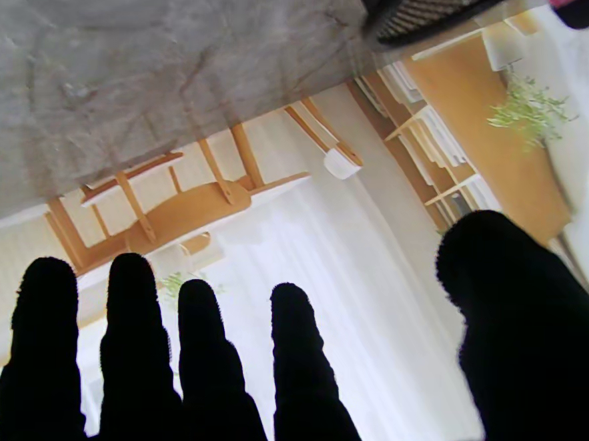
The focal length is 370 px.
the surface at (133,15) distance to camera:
20cm.
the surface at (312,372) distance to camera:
11cm.
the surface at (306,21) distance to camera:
32cm.
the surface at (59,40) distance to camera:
18cm.
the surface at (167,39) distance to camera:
24cm.
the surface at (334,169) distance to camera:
54cm.
